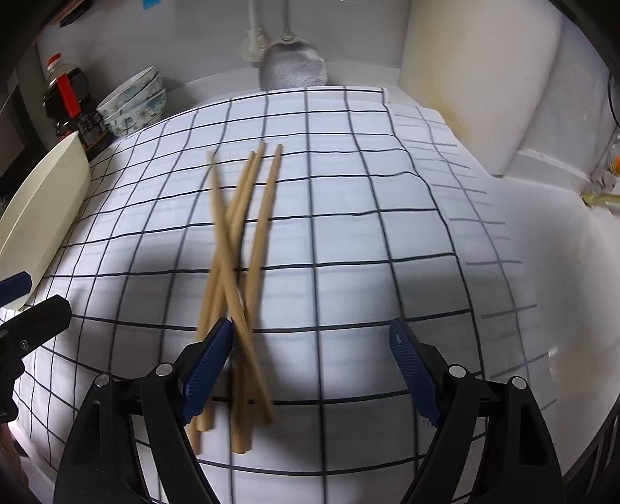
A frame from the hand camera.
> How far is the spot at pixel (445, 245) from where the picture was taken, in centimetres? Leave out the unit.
14.2
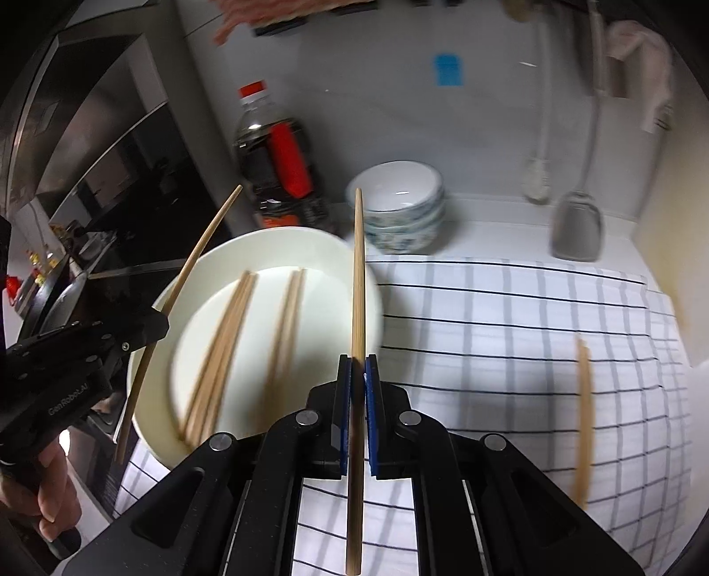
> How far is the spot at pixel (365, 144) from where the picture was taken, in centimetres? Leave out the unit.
33.7
